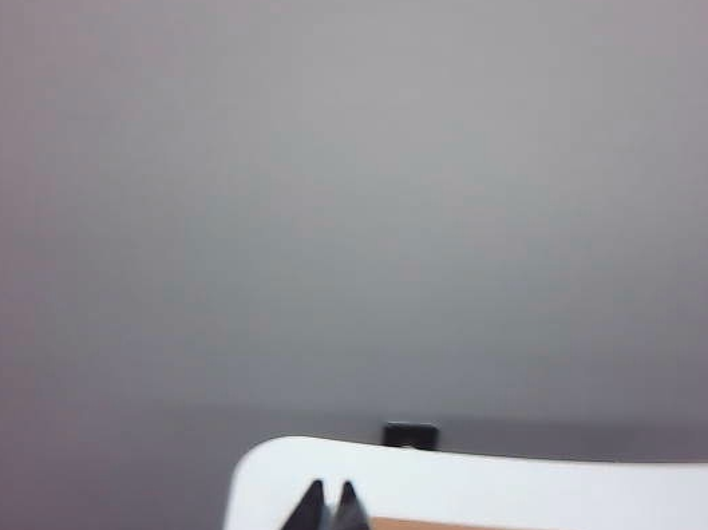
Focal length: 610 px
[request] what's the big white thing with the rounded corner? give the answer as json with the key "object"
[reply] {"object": "table"}
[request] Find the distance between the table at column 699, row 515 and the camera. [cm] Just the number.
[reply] 47.8
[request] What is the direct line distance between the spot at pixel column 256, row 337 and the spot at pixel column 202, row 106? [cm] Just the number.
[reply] 33.1
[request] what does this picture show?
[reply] a blurry view of a plain grey wall above a white surface with a rounded corner, with a small black object at its far edge and dark gripper tips at the bottom.
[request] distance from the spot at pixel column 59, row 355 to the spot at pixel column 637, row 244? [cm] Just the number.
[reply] 81.0
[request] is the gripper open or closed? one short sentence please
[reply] the gripper looks closed or almost closed, with only a narrow gap between its tips.
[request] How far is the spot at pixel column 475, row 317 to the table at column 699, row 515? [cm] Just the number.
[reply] 41.2
